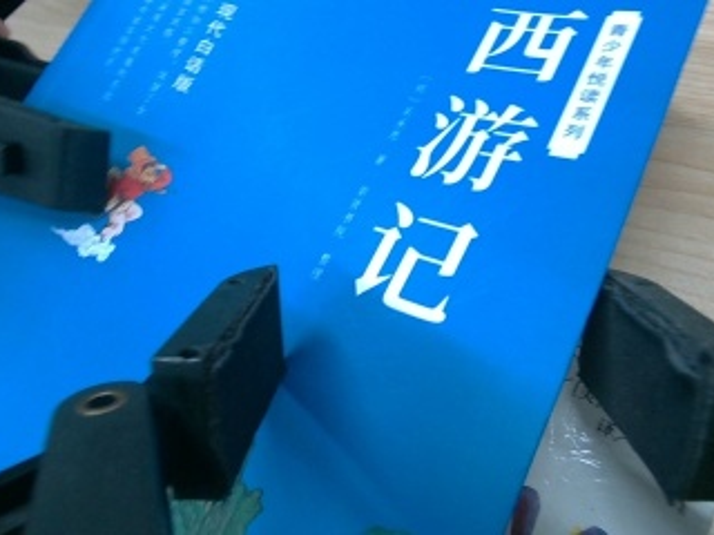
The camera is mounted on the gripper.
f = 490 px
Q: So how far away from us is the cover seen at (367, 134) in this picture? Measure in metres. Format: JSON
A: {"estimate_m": 0.129}
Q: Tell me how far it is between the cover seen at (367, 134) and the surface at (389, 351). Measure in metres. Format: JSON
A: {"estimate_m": 0.065}
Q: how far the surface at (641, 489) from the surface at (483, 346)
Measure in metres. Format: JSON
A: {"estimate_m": 0.061}
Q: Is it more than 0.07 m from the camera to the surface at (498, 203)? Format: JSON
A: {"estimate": true}
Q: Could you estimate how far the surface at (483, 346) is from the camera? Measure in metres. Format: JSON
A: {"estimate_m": 0.082}
